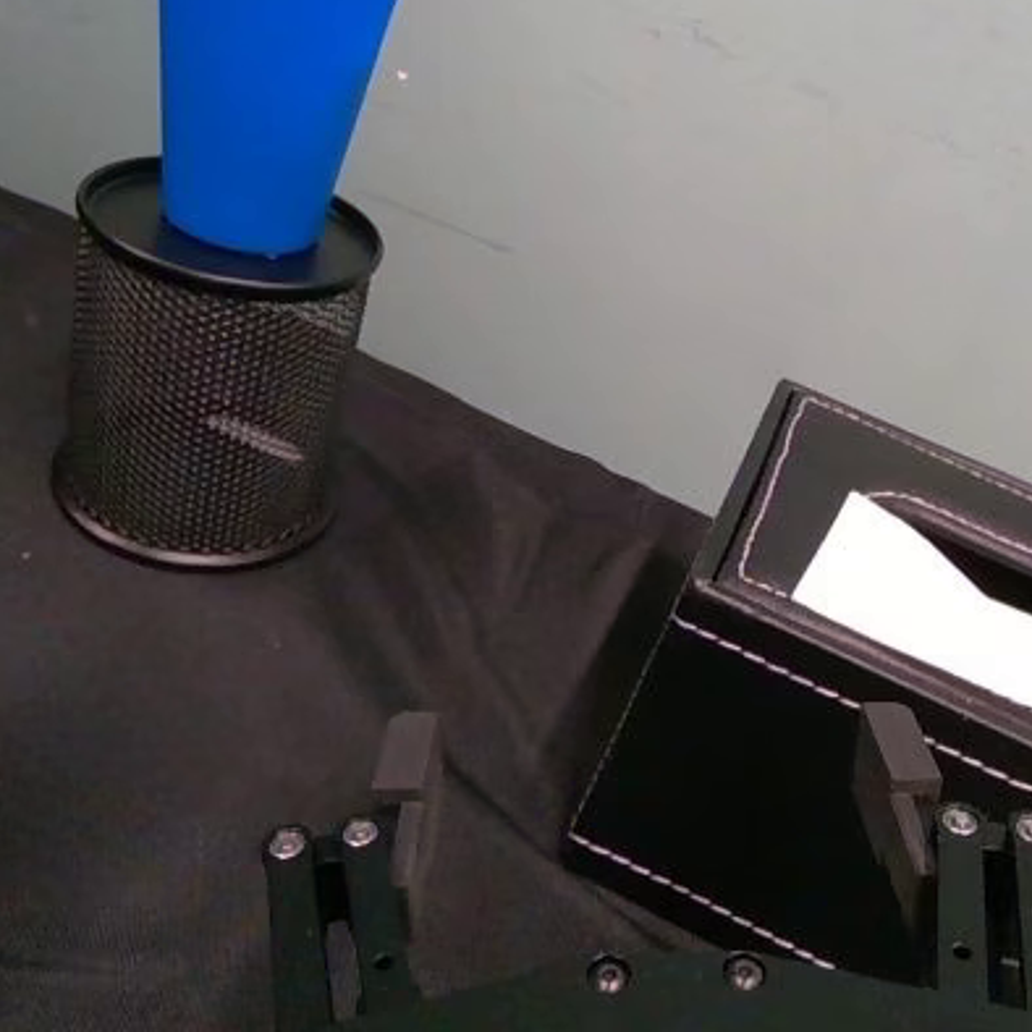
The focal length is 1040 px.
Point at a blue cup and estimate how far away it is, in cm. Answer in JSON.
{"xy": [276, 3], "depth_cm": 24.0}
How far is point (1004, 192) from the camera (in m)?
0.607
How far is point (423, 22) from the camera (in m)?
0.681
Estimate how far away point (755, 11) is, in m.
0.613
